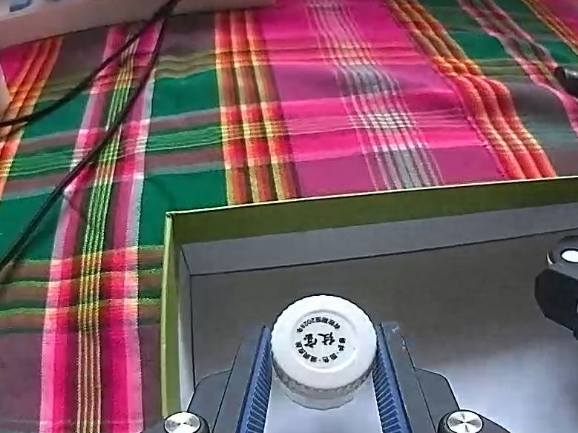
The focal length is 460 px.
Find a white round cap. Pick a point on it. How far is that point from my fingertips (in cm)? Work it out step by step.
Where the fingertips would meet: at (319, 339), depth ≈ 13.1 cm
White round cap: at (322, 339), depth ≈ 11.1 cm
Forward = object depth − fingertip depth = 11.1 − 13.1 = -2.0 cm
Right of the fingertips ≈ 0.1 cm
Down from the fingertips ≈ -0.5 cm
Straight-line distance = √(forward² + right² + down²) = √((-2.0)² + 0.1² + (-0.5)²) = 2.1 cm
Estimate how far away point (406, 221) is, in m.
0.15
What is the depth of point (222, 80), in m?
0.23
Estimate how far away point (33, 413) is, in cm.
12.2
